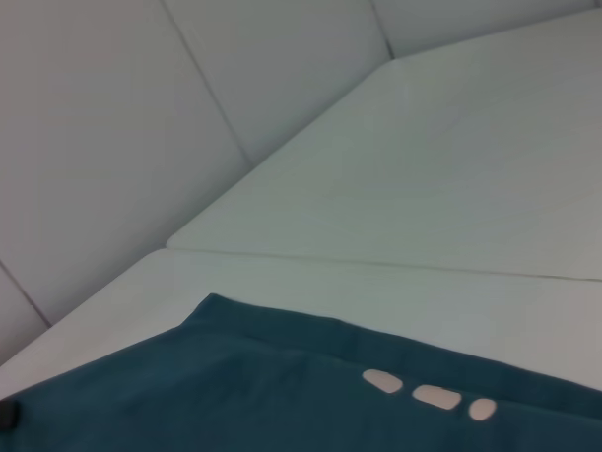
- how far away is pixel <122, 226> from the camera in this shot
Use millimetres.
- About 862 millimetres.
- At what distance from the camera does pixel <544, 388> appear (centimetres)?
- About 32.9 centimetres.
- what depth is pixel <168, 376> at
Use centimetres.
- About 49.6 centimetres.
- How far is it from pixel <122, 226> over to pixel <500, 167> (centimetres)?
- About 53.3 centimetres.
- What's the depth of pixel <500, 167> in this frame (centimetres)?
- About 57.9 centimetres.
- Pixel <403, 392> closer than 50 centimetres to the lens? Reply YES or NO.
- YES.
